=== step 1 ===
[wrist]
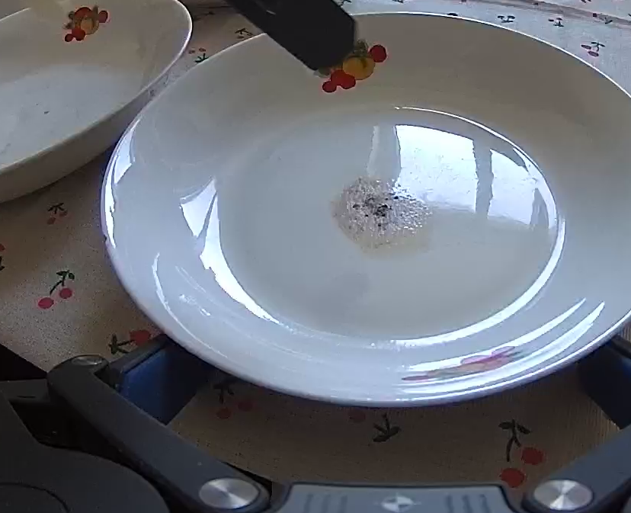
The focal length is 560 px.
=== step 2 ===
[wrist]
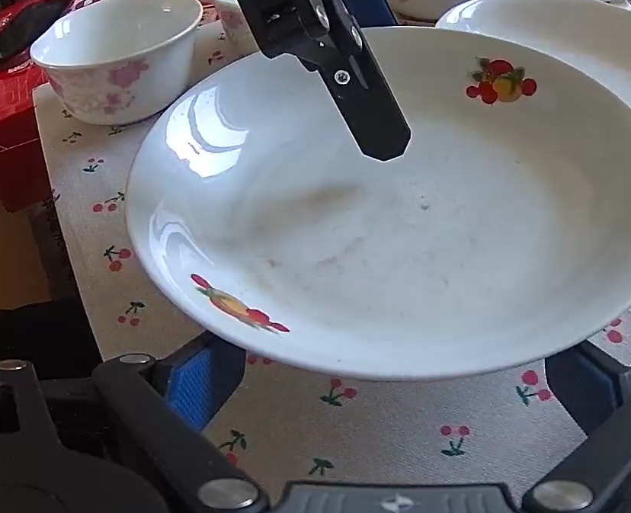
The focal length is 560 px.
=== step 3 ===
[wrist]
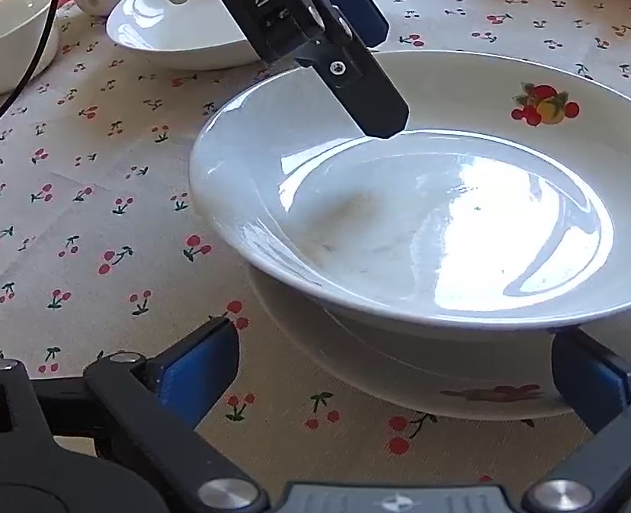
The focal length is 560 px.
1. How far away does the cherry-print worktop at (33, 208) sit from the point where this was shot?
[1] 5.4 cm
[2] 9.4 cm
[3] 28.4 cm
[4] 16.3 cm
3
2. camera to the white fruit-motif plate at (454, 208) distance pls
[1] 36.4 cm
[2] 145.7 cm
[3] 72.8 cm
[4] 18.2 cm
4
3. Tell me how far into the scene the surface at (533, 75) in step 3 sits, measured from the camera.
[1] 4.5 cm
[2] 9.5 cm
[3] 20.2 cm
3
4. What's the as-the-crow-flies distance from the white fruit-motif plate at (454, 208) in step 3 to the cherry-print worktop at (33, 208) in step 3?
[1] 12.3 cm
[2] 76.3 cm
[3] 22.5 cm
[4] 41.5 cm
3
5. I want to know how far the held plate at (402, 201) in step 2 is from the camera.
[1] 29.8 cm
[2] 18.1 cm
2
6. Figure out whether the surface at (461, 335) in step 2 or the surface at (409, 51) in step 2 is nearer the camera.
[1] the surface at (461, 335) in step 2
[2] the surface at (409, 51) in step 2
1
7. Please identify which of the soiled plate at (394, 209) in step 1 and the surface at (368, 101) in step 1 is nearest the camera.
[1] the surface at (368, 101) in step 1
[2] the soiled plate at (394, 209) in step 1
2
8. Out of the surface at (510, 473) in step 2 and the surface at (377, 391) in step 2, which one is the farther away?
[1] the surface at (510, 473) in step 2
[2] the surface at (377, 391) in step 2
2
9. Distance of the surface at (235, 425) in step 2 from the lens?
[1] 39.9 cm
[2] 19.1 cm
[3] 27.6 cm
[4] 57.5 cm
2
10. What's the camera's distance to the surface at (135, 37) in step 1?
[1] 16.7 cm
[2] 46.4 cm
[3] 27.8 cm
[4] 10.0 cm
3
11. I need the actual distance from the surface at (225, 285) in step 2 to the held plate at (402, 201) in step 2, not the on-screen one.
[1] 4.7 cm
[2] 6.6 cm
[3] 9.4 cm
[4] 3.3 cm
2
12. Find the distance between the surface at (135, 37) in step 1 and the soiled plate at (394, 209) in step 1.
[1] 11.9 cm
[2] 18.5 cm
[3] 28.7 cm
2
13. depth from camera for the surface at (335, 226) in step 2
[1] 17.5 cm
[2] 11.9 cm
1
